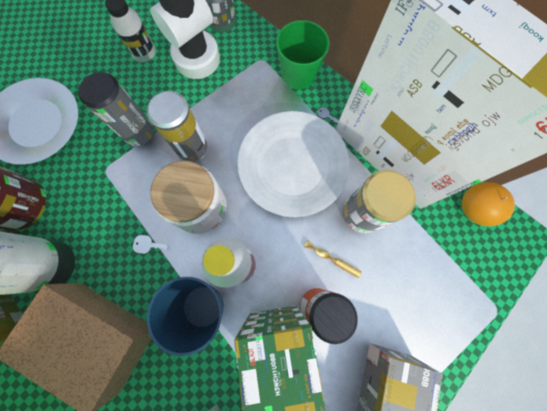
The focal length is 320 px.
- What's the z-distance of the jar at (x=188, y=197) from the camera (millimetres)? Format: JSON
- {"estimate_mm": 401}
- If you measured straight from the can at (x=329, y=315) to the jar at (x=188, y=197) with a ruler, what would you get (millimetres)? Format: JSON
- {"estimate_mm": 219}
- Depth of the bottle at (x=224, y=262) from the viewer (millimetres)? Format: JSON
- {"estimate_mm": 317}
